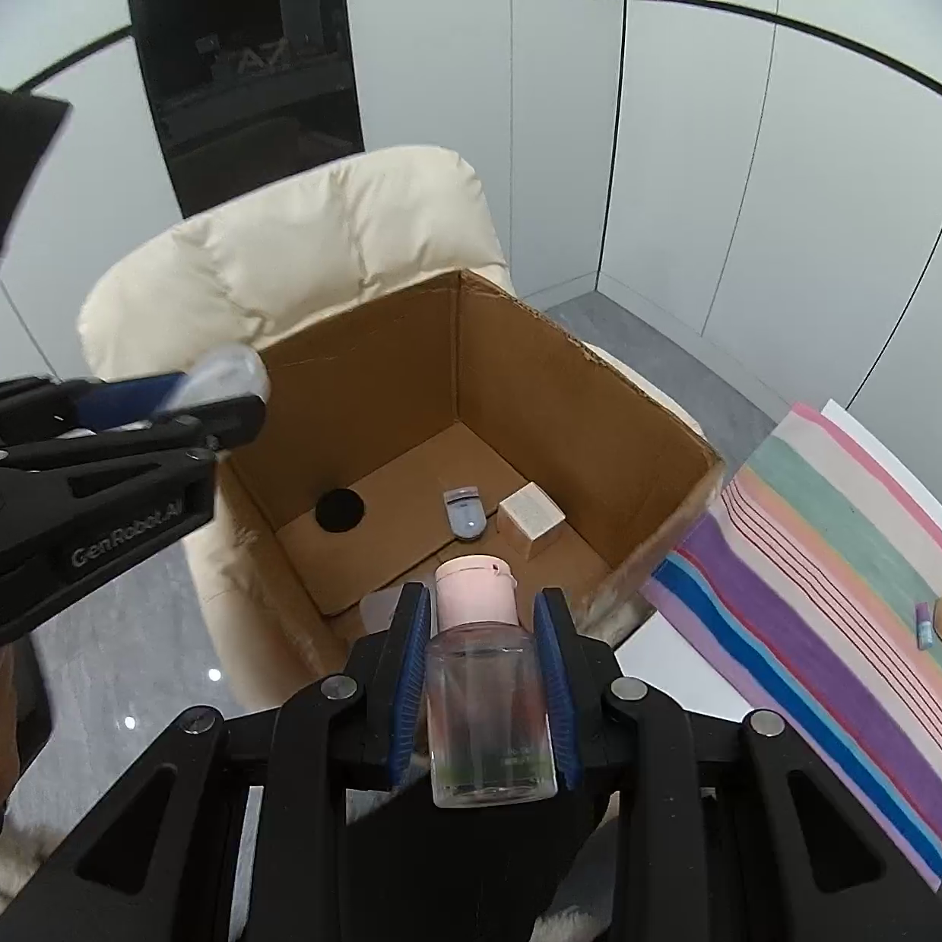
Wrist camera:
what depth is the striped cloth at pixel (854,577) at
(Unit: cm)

Looks like 39.1 centimeters.

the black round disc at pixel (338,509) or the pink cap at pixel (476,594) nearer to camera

The pink cap is closest.

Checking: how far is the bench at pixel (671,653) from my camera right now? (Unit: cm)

Its depth is about 36.9 centimeters.

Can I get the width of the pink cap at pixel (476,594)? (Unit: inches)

roughly 0.8 inches

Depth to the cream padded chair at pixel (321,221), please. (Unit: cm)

Approximately 45.5 centimeters.

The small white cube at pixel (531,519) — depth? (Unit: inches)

I'd estimate 17.2 inches.

